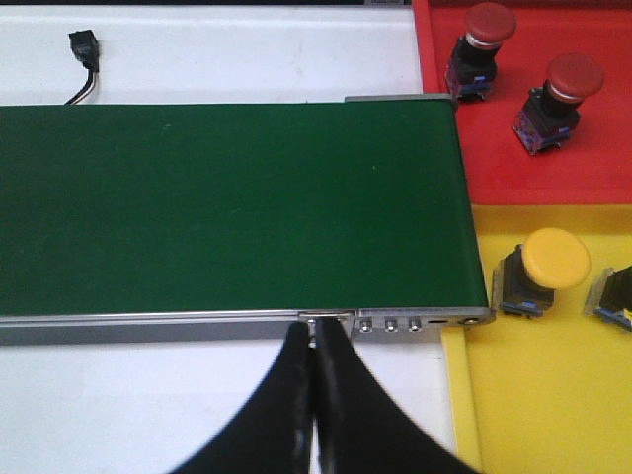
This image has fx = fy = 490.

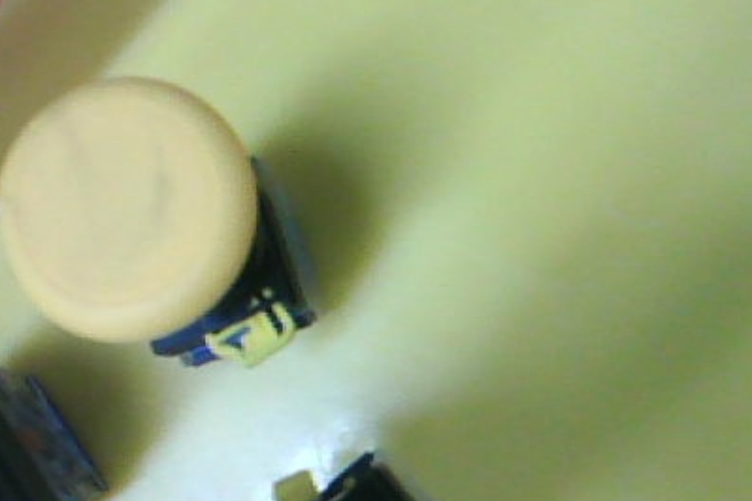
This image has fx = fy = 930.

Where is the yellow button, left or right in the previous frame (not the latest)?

right

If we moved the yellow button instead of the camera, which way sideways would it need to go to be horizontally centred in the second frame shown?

right

